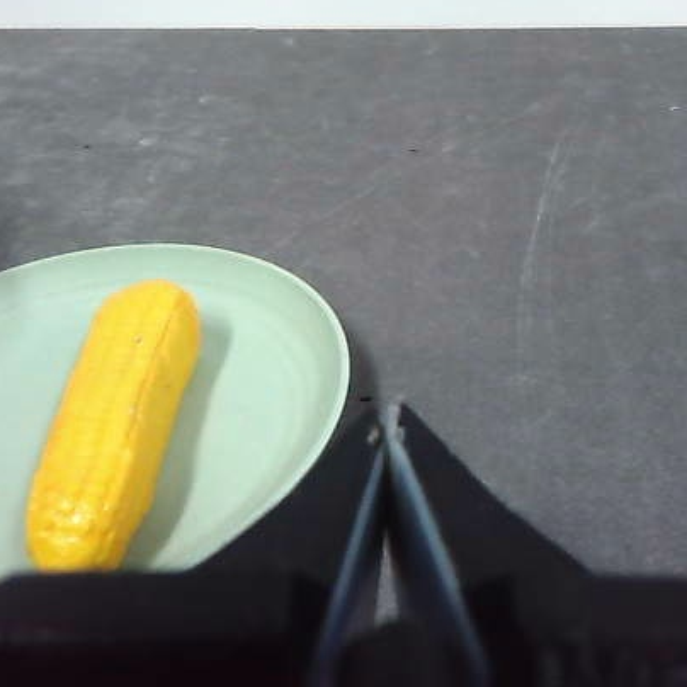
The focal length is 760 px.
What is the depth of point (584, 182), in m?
0.47
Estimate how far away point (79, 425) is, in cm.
24.9
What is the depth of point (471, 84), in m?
0.62
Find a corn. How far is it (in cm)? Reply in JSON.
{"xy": [92, 490], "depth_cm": 23.1}
